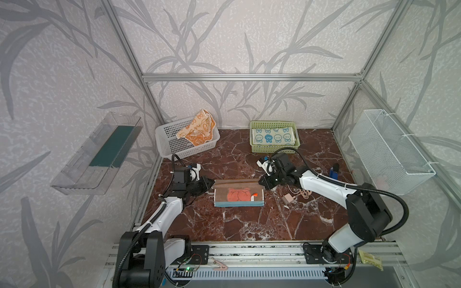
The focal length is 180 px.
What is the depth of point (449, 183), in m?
0.564
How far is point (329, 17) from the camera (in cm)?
78.1
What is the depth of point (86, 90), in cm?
65.4
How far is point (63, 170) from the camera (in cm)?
56.2
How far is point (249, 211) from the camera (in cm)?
88.5
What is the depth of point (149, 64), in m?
0.932
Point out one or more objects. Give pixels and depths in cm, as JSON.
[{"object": "yellow paper tag", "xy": [366, 258], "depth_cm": 73.5}, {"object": "white wire mesh basket", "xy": [387, 165], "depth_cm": 80.7}]
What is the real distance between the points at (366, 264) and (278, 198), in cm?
43.1
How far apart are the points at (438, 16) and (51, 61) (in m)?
1.281
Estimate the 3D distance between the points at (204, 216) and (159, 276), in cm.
45.1
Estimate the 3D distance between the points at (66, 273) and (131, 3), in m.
1.021
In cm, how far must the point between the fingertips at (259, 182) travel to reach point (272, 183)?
10.8
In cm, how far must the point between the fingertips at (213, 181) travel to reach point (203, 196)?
12.1
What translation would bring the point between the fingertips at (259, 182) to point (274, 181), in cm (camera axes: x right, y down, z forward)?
5.5, -2.8, -10.9
